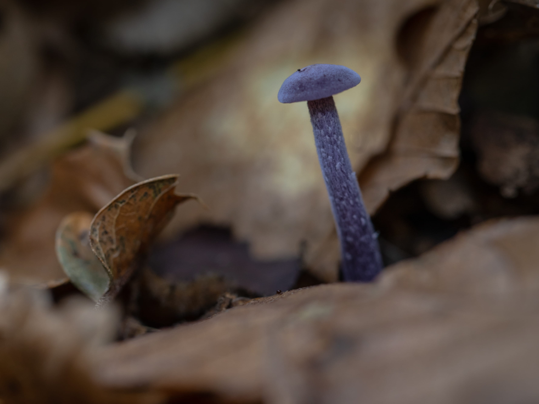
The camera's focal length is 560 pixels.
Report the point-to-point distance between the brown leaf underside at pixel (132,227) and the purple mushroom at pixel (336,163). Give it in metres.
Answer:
0.046 m
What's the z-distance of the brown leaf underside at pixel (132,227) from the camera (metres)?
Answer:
0.124 m
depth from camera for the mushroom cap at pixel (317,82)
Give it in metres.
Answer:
0.106 m
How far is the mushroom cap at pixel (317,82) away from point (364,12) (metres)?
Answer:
0.077 m
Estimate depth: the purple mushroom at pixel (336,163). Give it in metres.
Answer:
0.117 m
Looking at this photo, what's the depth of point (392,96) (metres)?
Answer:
0.148 m
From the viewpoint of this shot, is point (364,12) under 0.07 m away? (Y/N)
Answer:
N
